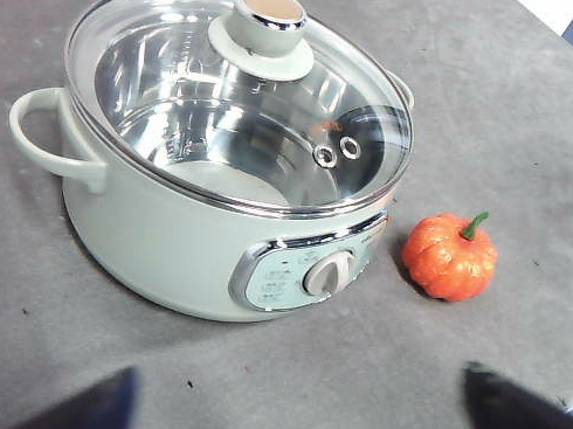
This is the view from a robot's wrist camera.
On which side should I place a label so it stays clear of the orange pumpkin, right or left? left
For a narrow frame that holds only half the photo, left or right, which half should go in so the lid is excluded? right
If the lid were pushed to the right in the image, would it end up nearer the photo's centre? yes
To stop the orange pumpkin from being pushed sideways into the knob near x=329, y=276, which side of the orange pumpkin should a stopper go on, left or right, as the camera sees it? left
